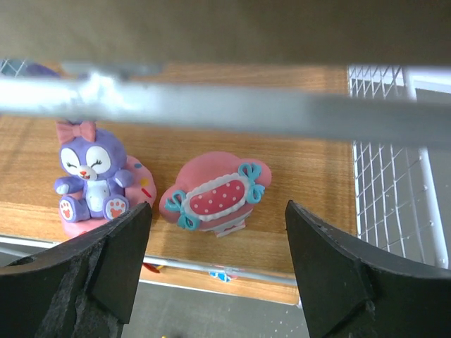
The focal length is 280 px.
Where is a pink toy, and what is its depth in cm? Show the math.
Location: (216, 190)
Edge pixels: (193, 229), (235, 156)
Span in pixels = √((235 - 193)² + (229 - 156)²) = 84 px
Actual span ≈ 4.0 cm
Distance from the camera = focal length × actual span / span in pixels = 280 × 4.0 / 84 = 13.3 cm
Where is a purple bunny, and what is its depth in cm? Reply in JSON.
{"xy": [93, 155], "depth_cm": 15.2}
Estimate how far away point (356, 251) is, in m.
0.085
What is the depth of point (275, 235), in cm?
16.5
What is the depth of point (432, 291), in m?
0.048
